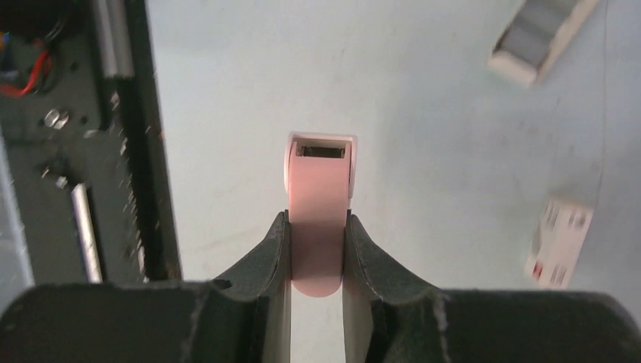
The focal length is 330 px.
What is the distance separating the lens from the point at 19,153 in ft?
0.911

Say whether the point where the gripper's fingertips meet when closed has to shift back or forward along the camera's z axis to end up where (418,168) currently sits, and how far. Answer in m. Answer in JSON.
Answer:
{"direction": "forward", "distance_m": 0.078}

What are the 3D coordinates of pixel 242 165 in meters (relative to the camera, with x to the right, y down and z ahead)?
(-0.062, -0.012, 0.250)

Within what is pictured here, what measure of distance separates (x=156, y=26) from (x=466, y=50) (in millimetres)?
220

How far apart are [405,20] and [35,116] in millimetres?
297

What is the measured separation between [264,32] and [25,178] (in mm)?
249

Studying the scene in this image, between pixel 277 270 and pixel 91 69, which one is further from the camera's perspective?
pixel 91 69

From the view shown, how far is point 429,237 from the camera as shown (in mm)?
236

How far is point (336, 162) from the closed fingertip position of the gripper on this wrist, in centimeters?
4.1

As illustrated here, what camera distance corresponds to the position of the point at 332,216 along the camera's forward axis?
0.398 ft

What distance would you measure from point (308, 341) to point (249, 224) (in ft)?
0.363

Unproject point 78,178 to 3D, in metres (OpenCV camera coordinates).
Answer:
(-0.208, -0.002, 0.275)

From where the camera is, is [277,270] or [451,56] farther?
[451,56]

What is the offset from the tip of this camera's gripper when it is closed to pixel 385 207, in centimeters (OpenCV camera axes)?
(4.7, 0.2, 8.8)

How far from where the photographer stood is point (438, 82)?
0.214 metres

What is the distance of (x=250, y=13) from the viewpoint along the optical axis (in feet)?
0.743

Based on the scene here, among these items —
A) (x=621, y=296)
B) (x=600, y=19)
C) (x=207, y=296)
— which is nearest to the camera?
(x=207, y=296)

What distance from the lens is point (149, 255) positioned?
28.3 centimetres

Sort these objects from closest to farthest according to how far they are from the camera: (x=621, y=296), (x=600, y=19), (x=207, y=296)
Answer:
(x=207, y=296)
(x=600, y=19)
(x=621, y=296)

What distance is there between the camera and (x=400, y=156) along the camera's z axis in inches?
8.99

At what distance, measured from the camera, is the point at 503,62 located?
7.53 inches

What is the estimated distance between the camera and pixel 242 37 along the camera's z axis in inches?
9.08

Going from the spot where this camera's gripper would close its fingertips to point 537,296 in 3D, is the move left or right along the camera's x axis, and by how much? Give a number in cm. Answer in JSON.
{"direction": "right", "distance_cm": 2.4}

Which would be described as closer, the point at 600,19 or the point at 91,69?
the point at 600,19

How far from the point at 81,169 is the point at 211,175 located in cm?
11.7

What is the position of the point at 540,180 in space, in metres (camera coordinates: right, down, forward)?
(0.145, -0.001, 0.216)

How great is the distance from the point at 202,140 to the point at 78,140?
0.358 feet
